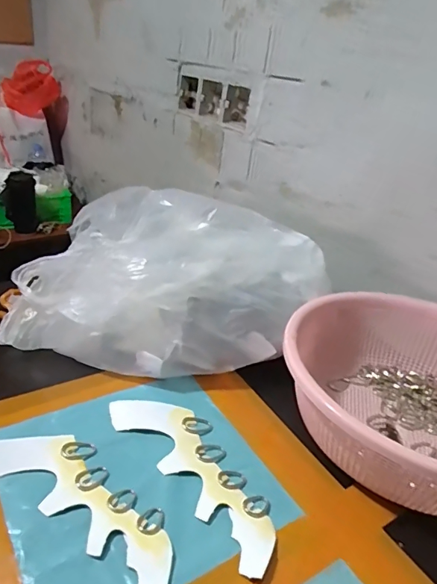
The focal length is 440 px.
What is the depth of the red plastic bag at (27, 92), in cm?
156.8
